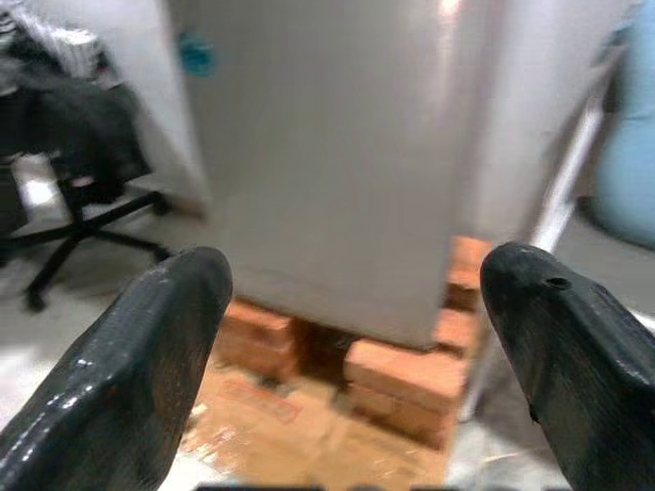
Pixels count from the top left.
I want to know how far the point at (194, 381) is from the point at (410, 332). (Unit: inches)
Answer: Approximately 28.4 in.
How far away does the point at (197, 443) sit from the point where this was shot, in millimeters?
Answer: Approximately 855 mm.
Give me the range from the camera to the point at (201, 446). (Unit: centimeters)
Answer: Approximately 85.1 cm.
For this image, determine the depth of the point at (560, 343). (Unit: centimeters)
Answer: Approximately 7.1 cm.
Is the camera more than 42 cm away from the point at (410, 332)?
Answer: Yes.
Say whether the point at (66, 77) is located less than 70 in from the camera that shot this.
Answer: Yes.
